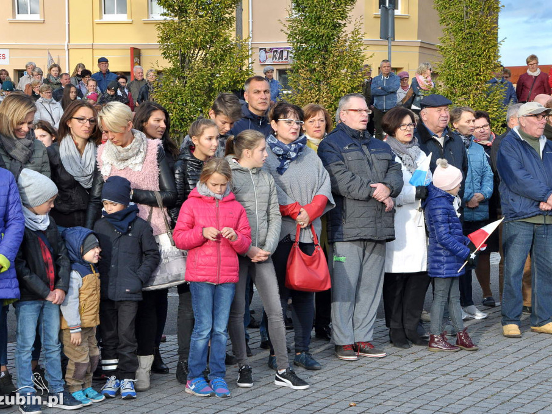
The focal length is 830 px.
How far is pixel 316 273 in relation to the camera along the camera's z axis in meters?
6.69

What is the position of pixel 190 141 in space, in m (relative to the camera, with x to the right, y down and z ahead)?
(-0.69, -0.53, 6.70)

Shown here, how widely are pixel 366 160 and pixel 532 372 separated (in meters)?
2.22

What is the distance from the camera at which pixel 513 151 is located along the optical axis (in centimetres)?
809

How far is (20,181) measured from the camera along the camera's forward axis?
5869 mm

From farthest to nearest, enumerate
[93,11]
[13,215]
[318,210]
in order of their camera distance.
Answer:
[93,11] > [318,210] > [13,215]

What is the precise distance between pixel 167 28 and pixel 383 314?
1061 centimetres

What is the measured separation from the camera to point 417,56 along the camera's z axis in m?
31.2

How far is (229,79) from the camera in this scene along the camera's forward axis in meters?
17.3

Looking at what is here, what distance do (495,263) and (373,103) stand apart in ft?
26.7

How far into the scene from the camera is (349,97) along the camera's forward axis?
7.33m

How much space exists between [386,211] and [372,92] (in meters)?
12.7

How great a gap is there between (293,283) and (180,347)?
102 centimetres

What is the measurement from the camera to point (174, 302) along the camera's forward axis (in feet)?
31.6

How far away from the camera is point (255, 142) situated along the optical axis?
21.2 ft

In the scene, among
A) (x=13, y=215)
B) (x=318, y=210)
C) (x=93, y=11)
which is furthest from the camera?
(x=93, y=11)

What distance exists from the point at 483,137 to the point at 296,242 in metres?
3.71

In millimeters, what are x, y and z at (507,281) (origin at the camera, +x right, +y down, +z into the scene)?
(2285, 742, 8200)

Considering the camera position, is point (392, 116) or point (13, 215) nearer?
point (13, 215)

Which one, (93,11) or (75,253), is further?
(93,11)

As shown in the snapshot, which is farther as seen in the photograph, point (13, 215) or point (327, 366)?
point (327, 366)

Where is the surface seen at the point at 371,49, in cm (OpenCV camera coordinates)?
(352, -581, 3046)

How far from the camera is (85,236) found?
6035 mm
